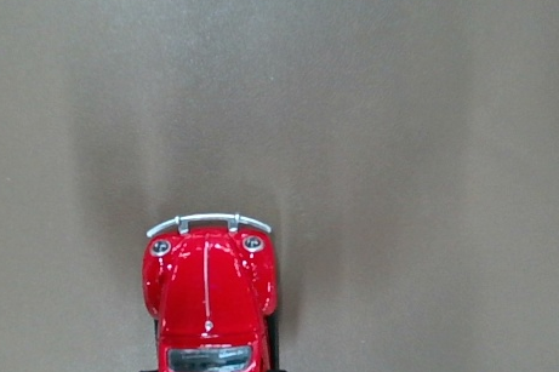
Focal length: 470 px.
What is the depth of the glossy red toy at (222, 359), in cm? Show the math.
True size ≈ 3.6 cm
Opposite edges: (159, 359), (271, 359)
Apparent size = 271 - 159 = 112 px
Distance = focal length * true size / apparent size = 470 * 3.6 / 112 = 15.1 cm
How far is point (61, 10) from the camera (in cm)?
15.5
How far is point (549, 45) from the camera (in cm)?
15.5
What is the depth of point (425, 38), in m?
0.155
